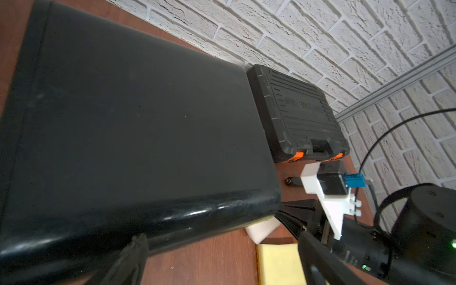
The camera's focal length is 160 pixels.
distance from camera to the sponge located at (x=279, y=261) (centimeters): 31.1
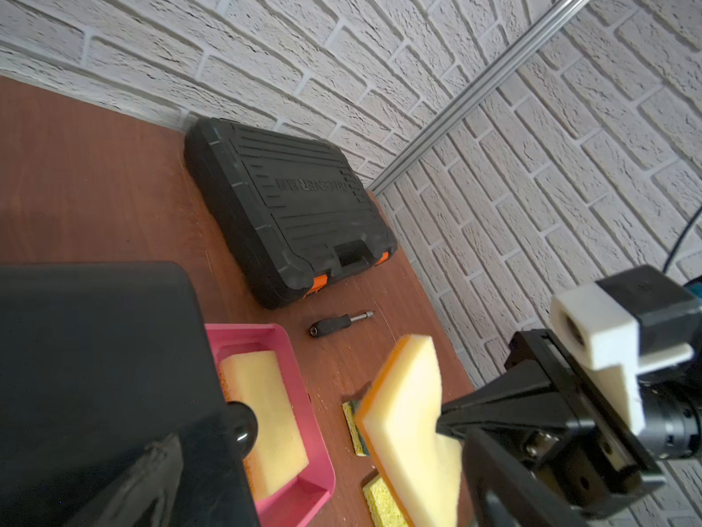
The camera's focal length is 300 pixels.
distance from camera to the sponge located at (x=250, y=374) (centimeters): 29.3
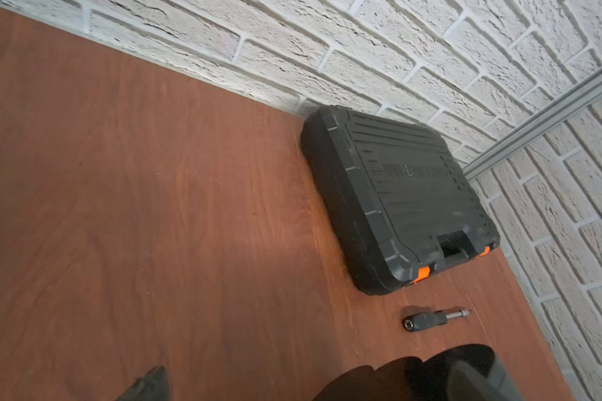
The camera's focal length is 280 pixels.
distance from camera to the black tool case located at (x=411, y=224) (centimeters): 39.6
